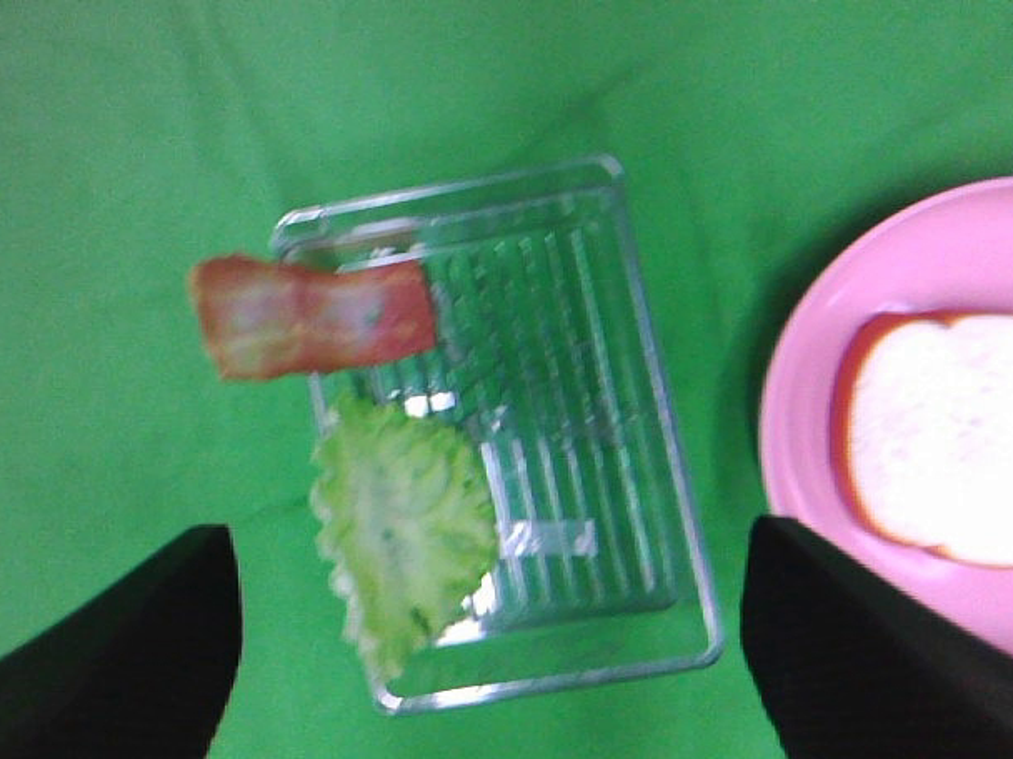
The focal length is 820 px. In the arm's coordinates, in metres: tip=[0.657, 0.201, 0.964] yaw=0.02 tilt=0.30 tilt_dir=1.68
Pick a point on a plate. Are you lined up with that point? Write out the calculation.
Plate: pixel (948, 250)
Going straight down, the gripper lands at: (492, 402)
Gap right in the picture ~ 0.182 m
Gap up in the picture ~ 0.066 m
Picture right, in the arm's axes = (cos(yaw), sin(yaw)) = (cos(0.02), sin(0.02)) = (1.000, 0.020)
Picture up, in the arm's axes = (-sin(yaw), cos(yaw)) = (-0.020, 1.000)
Move = gap right * picture right + gap up * picture up = 0.182 * (1.000, 0.020) + 0.066 * (-0.020, 1.000) = (0.181, 0.070) m
Goal = tip + move = (0.657, 0.201) + (0.181, 0.070) = (0.838, 0.271) m
Distance to move = sqrt(0.181**2 + 0.070**2) = 0.194 m
Lined up (within 0.02 m)? 0.194 >= 0.02, so no
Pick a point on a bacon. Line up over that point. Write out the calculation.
Bacon: pixel (275, 320)
Going straight down, the gripper lands at: (492, 402)
Gap right in the picture ~ -0.077 m
Gap up in the picture ~ 0.036 m
Picture right, in the arm's axes = (cos(yaw), sin(yaw)) = (cos(0.02), sin(0.02)) = (1.000, 0.020)
Picture up, in the arm's axes = (-sin(yaw), cos(yaw)) = (-0.020, 1.000)
Move = gap right * picture right + gap up * picture up = -0.077 * (1.000, 0.020) + 0.036 * (-0.020, 1.000) = (-0.078, 0.034) m
Goal = tip + move = (0.657, 0.201) + (-0.078, 0.034) = (0.579, 0.235) m
Distance to move = sqrt((-0.078)**2 + 0.034**2) = 0.085 m
Already lined up (within 0.02 m)? 0.085 >= 0.02, so no
